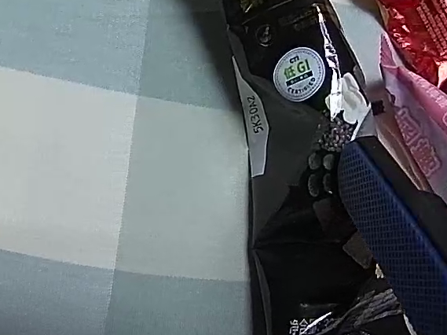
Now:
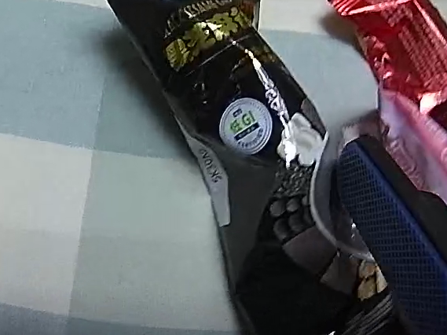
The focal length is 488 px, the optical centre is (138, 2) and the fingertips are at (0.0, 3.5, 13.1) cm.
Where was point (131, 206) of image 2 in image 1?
[169, 151]
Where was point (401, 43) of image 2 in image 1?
[420, 16]
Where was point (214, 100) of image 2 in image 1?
[274, 45]
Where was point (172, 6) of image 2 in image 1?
out of view
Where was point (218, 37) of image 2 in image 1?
out of view
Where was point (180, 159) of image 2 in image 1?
[224, 105]
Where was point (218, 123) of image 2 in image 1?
[274, 68]
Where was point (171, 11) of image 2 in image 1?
out of view
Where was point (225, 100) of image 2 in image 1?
[285, 46]
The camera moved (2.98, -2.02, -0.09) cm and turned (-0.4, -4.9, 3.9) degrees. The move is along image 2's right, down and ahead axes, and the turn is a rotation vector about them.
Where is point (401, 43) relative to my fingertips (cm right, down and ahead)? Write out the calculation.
Match in image 1: (420, 16)
Lens distortion: too large to triangulate
Depth by eye ≈ 17.1 cm
Right of the camera ≈ 10.3 cm
Down from the camera ≈ 1.6 cm
Offset = (right, down, depth) - fingertips = (10.3, 1.6, 17.1) - (0.0, 3.5, 13.1) = (10.3, -1.9, 4.0) cm
Between the fingers? no
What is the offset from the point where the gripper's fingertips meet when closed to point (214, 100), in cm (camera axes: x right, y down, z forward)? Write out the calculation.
Match in image 1: (274, 45)
Lens distortion: small
Without the rotation = (274, 45) rotated by (0.4, 4.9, -3.9) degrees = (323, 32)
Disparity in x = 323 - 214 = 109 px
Pixels from centre = 323 - 138 = 185 px
Depth = (focal length * move right - pixels from centre * move ahead) / disparity = (488 * 2.98 - 185 * (-0.09)) / 109 = (1454.24 - (-16.65)) / 109 = 1470.89 / 109 = 13.5 cm
Right of the camera = (x - centre x) * depth / focal length = (214 - 138) * 13.5 / 488 = 2.1 cm
Down from the camera = (y - centre y) * depth / focal length = (100 - 2) * 13.5 / 488 = 2.7 cm
Offset = (right, down, depth) - fingertips = (2.1, 2.7, 13.5) - (0.0, 3.5, 13.1) = (2.1, -0.8, 0.4) cm
Between the fingers? maybe
